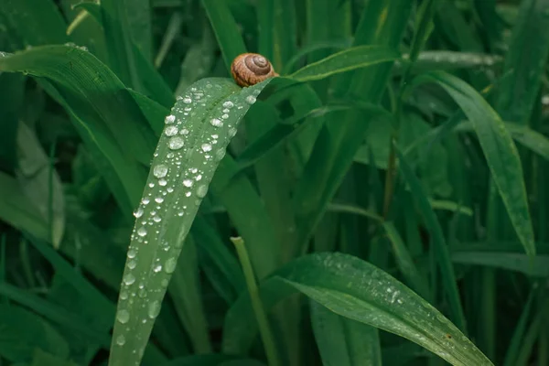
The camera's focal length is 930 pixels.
distance camera to the narrow grass leaf at (493, 151):
45.5 centimetres
point-to-point distance the narrow grass leaf at (493, 151)–the brown shell at (251, 69):
12.5 centimetres
farther item, pixel (360, 287) vs pixel (46, 16):
pixel (46, 16)
lens-to-brown shell at (251, 69) distance:
43.4 centimetres
farther item, pixel (392, 290) vs pixel (48, 37):
pixel (48, 37)
